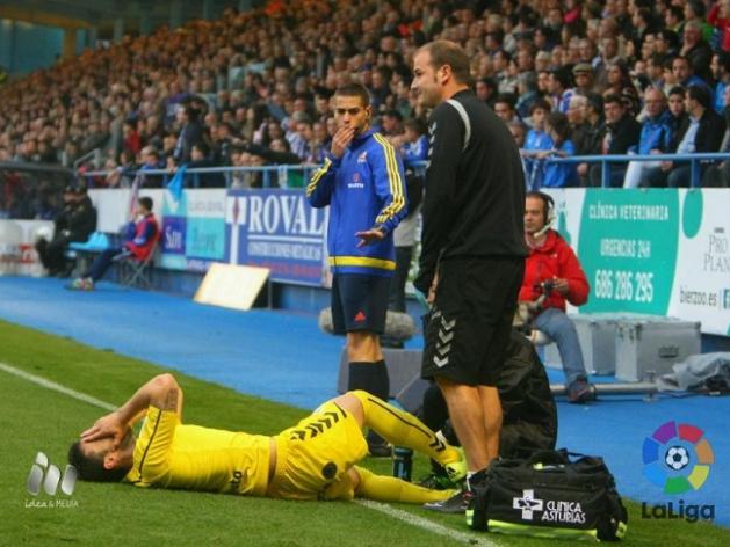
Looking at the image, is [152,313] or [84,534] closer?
[84,534]

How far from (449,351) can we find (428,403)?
4.47 feet

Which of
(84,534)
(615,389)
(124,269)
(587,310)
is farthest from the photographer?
(124,269)

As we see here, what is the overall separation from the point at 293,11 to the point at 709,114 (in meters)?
19.5

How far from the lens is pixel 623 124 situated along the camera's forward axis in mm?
16530

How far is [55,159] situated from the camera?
117 ft

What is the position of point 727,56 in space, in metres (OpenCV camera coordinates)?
(3.71, -2.23, 17.01)

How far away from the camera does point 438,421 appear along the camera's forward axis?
8.76 meters

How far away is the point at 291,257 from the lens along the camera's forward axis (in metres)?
22.3

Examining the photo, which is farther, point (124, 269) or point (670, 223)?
point (124, 269)

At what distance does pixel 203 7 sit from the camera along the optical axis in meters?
44.2

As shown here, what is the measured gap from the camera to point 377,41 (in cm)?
2678

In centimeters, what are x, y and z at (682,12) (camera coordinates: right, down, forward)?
(365, -300, 1905)

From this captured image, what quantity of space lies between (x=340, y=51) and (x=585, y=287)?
48.4 ft

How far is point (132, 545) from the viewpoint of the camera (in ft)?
21.2

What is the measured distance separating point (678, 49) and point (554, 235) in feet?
19.5

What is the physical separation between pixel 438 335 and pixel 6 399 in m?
4.96

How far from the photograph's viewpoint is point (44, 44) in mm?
57785

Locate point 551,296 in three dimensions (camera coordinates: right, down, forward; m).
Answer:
(1.48, 0.18, 13.17)

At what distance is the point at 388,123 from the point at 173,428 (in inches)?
492

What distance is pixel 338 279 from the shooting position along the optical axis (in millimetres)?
9734

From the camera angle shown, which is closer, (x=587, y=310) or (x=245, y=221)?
(x=587, y=310)

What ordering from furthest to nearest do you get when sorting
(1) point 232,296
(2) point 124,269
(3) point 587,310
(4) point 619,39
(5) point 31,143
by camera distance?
(5) point 31,143
(2) point 124,269
(1) point 232,296
(4) point 619,39
(3) point 587,310
